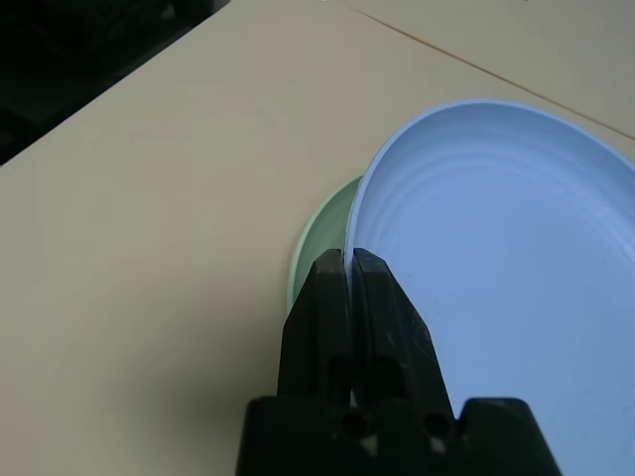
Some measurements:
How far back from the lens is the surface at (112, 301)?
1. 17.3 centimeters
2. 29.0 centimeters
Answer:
1. 17.3 centimeters
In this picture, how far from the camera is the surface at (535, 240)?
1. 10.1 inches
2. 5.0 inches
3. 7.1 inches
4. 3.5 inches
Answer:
3. 7.1 inches
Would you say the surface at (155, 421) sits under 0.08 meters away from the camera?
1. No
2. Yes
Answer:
1. No
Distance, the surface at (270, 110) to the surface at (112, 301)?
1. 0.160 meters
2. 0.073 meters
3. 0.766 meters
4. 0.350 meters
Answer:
1. 0.160 meters
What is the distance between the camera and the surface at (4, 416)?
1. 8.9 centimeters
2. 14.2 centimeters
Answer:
2. 14.2 centimeters
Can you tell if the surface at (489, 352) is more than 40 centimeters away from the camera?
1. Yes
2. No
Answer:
2. No
